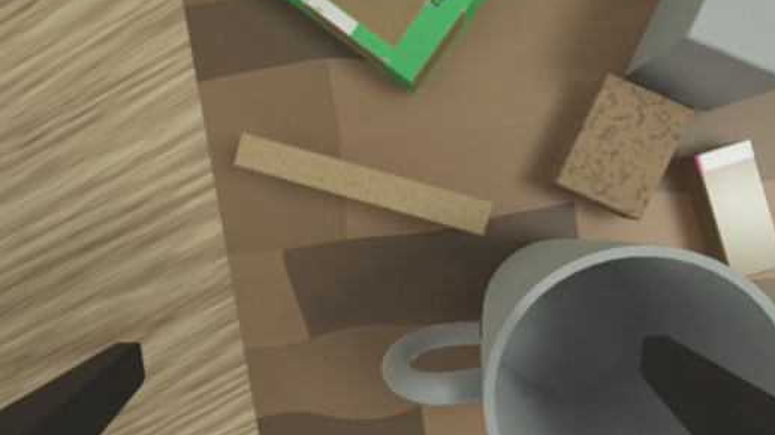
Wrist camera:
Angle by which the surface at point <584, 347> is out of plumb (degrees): 90 degrees
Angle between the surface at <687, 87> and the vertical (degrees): 0 degrees
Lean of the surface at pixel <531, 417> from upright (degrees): 5 degrees
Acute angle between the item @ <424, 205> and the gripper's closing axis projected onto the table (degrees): 16 degrees
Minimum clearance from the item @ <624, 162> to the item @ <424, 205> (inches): 1.2 in
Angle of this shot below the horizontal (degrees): 83 degrees
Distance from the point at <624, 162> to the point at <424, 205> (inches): 3.6 in
